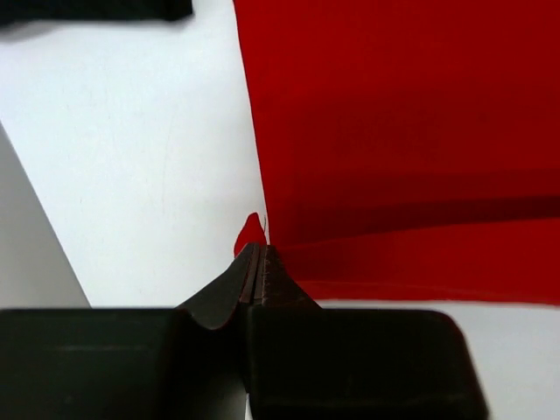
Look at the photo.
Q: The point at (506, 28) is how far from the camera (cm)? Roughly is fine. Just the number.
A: 14
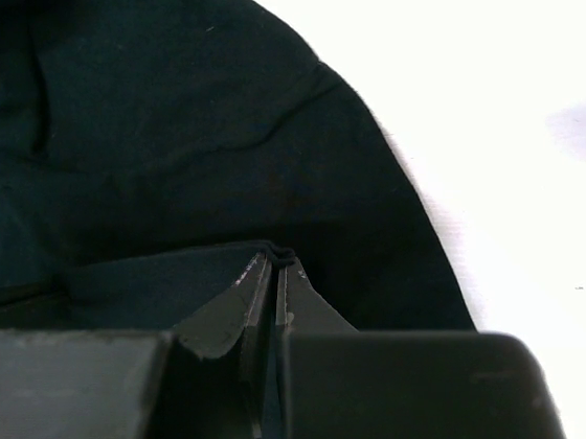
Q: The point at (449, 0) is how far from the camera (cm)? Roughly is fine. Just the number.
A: 17
